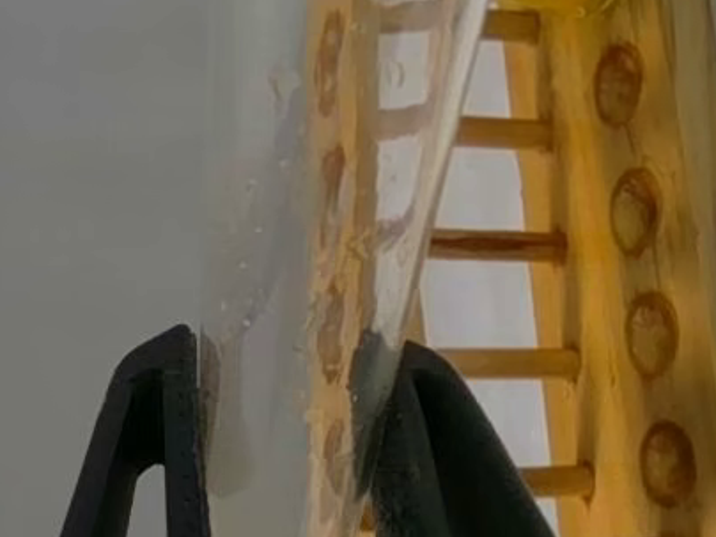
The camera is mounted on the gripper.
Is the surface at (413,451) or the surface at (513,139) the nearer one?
the surface at (413,451)
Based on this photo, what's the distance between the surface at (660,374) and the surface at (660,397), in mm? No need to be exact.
5 mm
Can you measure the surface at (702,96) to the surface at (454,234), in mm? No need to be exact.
62 mm
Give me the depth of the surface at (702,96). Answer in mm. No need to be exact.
272 mm
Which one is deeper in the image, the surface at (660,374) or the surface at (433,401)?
the surface at (660,374)
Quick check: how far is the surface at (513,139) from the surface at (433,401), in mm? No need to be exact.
194 mm
